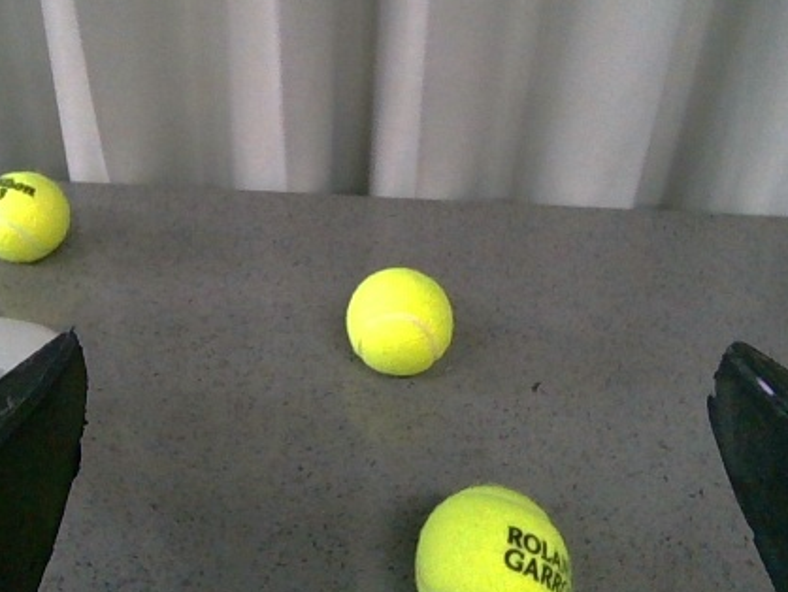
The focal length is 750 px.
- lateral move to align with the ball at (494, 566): right: 0.06 metres
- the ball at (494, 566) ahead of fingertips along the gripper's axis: 0.11 metres
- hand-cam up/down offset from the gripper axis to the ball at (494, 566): down: 0.21 metres
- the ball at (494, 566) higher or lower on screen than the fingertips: lower
